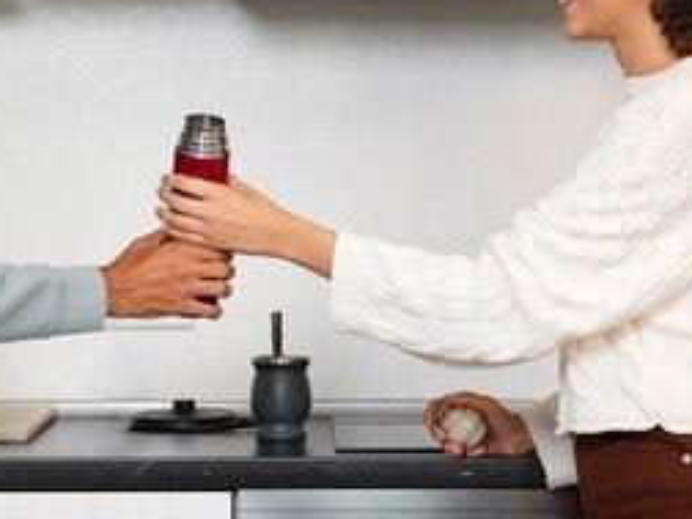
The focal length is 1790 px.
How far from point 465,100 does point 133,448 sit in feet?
3.03

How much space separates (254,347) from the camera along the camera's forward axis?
308 centimetres

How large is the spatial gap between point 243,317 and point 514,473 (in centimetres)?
78

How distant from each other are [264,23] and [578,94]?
1.82ft

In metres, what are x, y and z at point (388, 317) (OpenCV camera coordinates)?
(0.05, 0.07, 2.10)

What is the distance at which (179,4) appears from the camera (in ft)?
10.1

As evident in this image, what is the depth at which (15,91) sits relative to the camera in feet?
10.0

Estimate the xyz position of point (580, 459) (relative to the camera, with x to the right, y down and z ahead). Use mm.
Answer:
(285, 244, 2193)

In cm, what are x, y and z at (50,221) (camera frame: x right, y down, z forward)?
(-51, -7, 306)

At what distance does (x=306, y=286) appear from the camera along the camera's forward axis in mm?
3075

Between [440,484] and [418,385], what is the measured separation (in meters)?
0.66

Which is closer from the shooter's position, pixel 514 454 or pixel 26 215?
pixel 514 454

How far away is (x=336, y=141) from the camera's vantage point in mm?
3083

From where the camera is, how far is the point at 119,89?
3.06m

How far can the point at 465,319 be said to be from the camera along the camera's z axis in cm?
207

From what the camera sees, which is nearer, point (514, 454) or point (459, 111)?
point (514, 454)

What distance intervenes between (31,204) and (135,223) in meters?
0.18

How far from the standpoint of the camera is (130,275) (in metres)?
2.23

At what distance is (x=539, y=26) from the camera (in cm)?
309

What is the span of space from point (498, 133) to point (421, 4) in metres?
0.26

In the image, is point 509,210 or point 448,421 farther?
point 509,210
